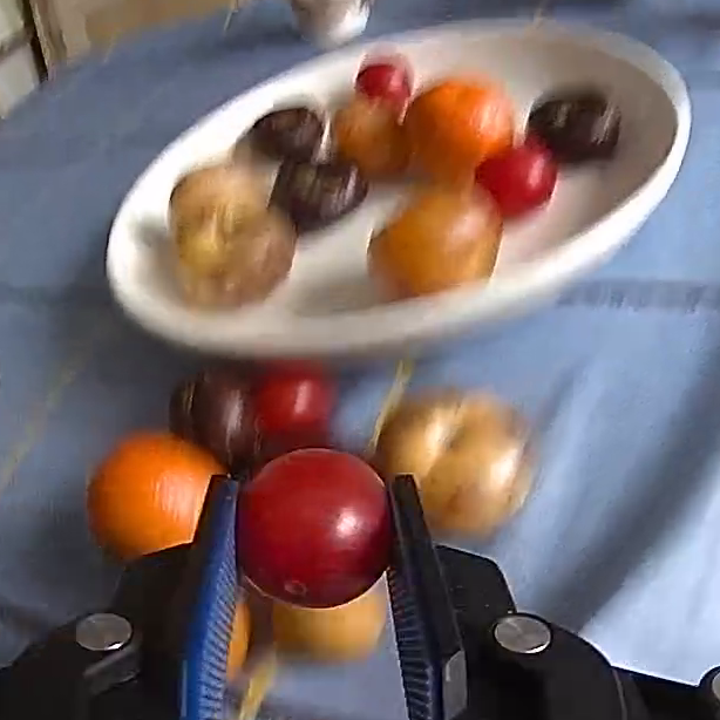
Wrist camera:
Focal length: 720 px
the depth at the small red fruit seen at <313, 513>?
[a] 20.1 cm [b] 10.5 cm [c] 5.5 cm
b
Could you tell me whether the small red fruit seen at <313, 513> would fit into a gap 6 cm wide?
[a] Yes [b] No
a
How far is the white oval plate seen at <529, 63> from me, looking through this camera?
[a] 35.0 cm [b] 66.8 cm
a
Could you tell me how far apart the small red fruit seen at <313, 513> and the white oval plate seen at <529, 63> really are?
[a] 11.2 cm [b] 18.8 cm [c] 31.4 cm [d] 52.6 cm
c
